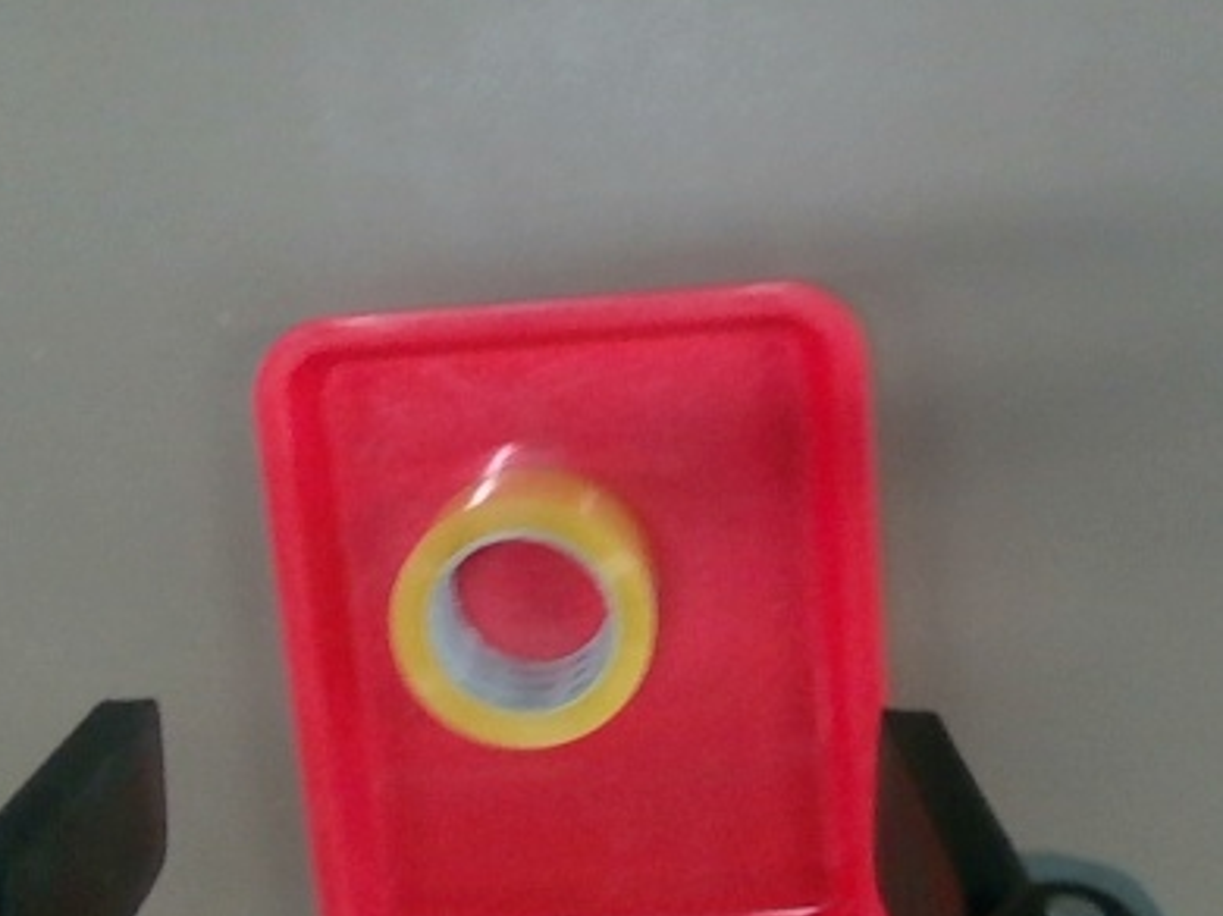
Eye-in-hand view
width of the tape at column 493, row 697? Tell me briefly. 11.2 cm, roughly.
